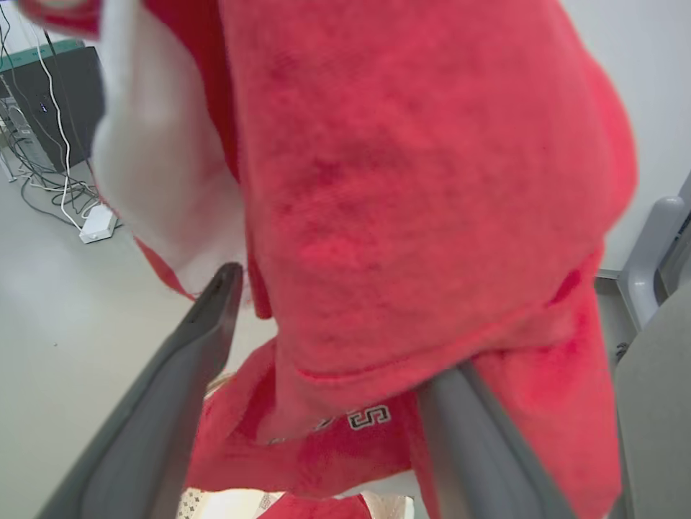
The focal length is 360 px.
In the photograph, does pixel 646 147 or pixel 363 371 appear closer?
pixel 363 371

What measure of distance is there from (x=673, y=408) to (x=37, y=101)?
2026 mm

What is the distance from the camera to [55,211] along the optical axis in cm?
122.7

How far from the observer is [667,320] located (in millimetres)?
400

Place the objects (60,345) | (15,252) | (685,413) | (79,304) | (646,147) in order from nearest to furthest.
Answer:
(685,413)
(646,147)
(60,345)
(79,304)
(15,252)

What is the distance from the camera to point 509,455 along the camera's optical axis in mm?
58

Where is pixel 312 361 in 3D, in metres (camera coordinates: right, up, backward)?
(-0.007, -0.021, -0.072)

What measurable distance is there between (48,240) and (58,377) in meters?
0.649

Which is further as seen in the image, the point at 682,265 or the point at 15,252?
the point at 15,252

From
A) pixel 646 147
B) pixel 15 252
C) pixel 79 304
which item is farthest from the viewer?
pixel 15 252

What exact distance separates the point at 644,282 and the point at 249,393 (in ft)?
2.570

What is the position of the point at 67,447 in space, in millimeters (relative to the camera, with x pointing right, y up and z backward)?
(-479, -326, -550)

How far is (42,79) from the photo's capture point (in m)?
1.320

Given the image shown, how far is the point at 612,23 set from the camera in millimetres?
466

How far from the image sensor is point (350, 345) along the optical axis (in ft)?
0.226

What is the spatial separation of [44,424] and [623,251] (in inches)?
43.48

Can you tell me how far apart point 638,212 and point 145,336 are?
0.967 metres

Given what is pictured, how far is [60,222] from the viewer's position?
3.815 feet

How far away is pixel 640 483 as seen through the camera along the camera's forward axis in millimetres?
361

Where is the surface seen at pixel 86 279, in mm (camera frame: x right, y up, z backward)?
(-718, -55, -902)

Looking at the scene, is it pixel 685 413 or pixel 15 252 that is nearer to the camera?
pixel 685 413

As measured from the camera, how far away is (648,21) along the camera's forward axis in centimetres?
45.5

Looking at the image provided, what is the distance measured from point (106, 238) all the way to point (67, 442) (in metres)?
0.686
